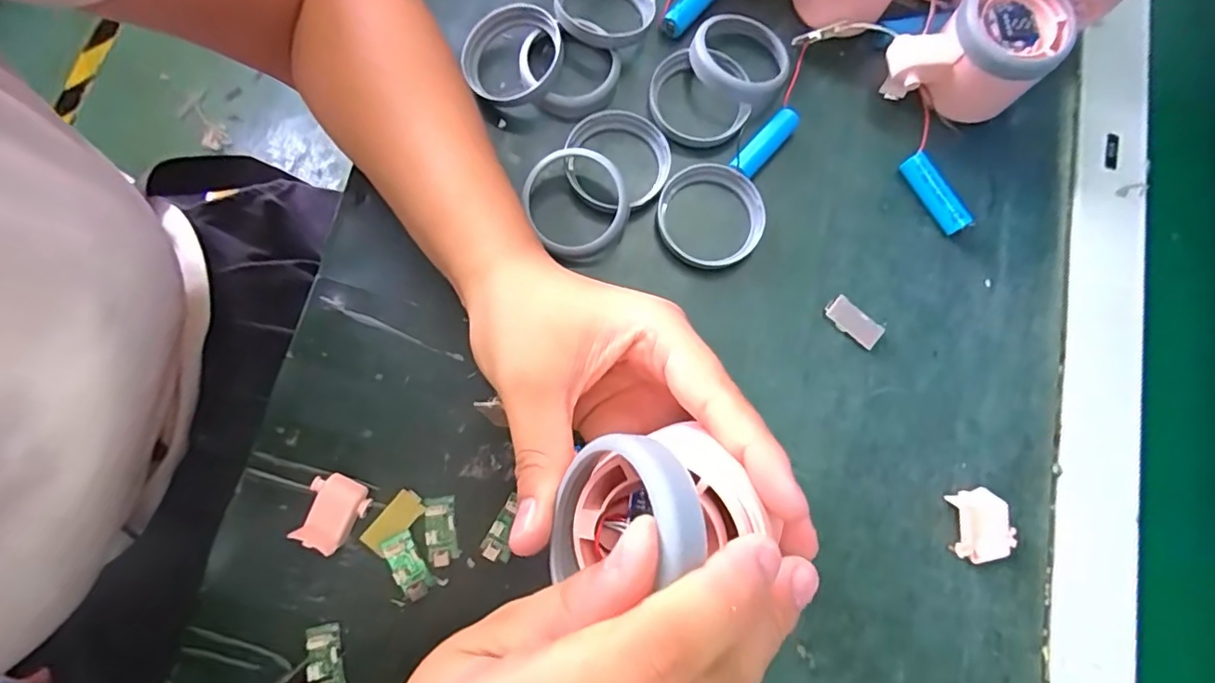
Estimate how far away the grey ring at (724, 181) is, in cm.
31.4
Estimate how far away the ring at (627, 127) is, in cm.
31.5
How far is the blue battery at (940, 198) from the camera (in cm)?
31.8
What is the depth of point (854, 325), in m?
0.305
